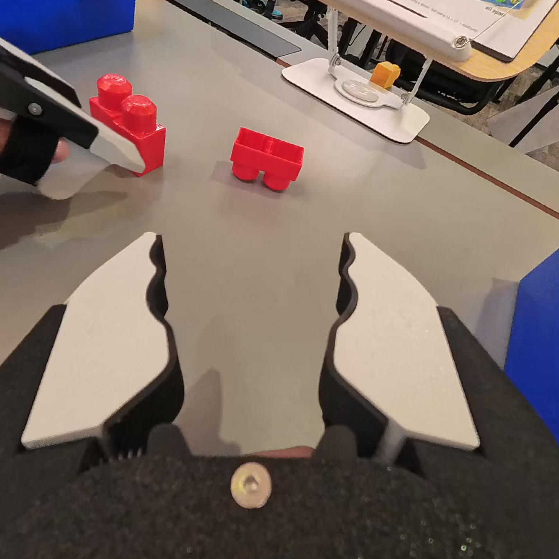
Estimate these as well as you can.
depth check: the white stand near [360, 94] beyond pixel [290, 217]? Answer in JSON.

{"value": true}

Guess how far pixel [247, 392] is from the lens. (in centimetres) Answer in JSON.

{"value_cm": 20}

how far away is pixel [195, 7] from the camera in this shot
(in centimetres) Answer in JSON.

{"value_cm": 56}

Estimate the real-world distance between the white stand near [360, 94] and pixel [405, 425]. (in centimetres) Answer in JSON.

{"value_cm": 55}

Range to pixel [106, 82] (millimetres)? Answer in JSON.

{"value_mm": 239}

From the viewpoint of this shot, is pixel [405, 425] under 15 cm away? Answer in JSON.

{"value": true}

